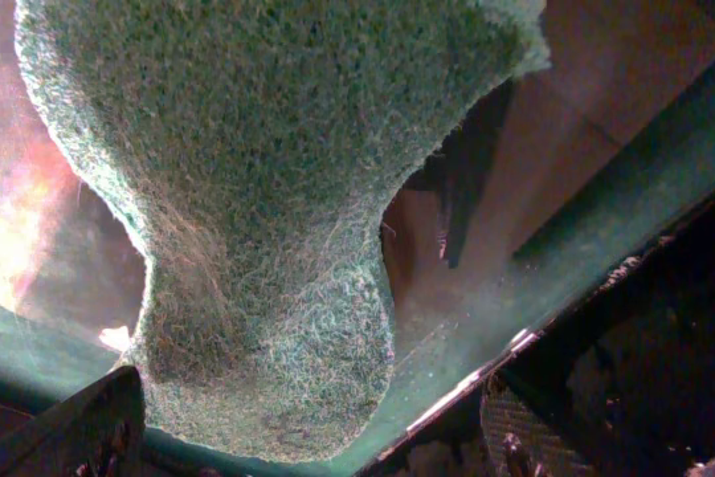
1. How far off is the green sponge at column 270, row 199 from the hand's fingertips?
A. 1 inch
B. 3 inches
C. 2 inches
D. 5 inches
C
